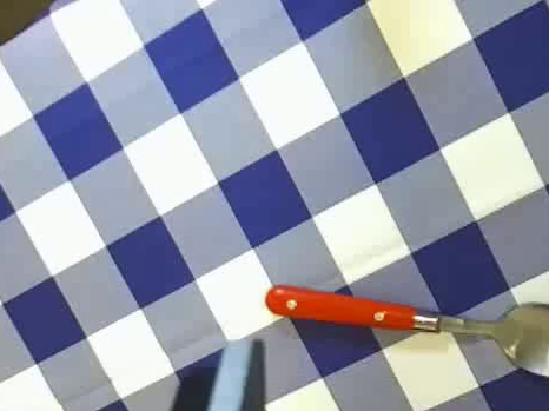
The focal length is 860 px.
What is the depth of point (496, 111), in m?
0.460
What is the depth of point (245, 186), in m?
0.493
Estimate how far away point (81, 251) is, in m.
0.519
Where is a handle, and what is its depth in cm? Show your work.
Location: (301, 304)
Endpoints: (266, 299), (414, 316)
Size in pixels = √((414 − 266)² + (316 − 299)²) = 149 px
Actual size ≈ 8.5 cm
Distance from the camera = focal length × actual size ÷ size in pixels = 860 × 8.5 ÷ 149 = 49.1 cm
